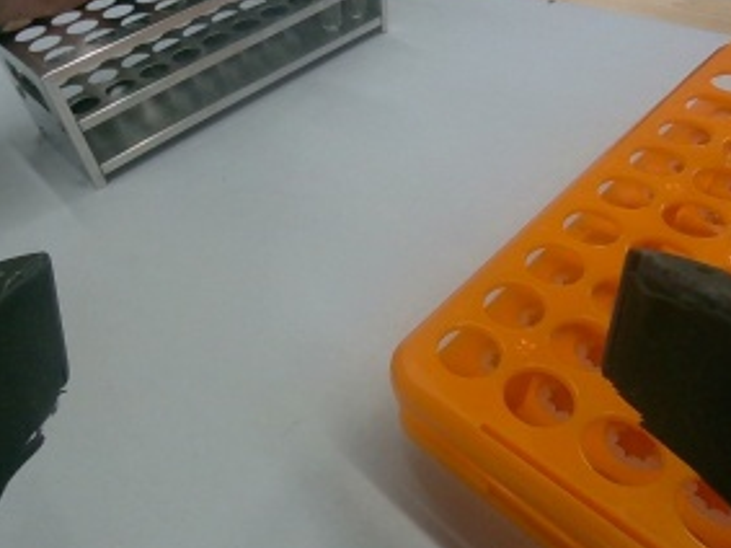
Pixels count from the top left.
- Estimate the camera's range to the point at (102, 489).
[A] 37 centimeters [B] 10 centimeters [C] 19 centimeters
- [C] 19 centimeters
- Give an estimate of the distance between the point at (543, 32) and the point at (373, 510).
[A] 73 centimeters [B] 16 centimeters [C] 34 centimeters
- [C] 34 centimeters
- what depth is the point at (543, 32) at
[A] 40 centimeters [B] 59 centimeters
- [A] 40 centimeters
- Where along the depth axis is the point at (331, 523), counting from the camera?
[A] 18 centimeters [B] 11 centimeters [C] 52 centimeters [D] 31 centimeters
- [A] 18 centimeters
- What's the z-distance of the point at (373, 510) from the camera?
[A] 32 centimeters [B] 18 centimeters
- [B] 18 centimeters
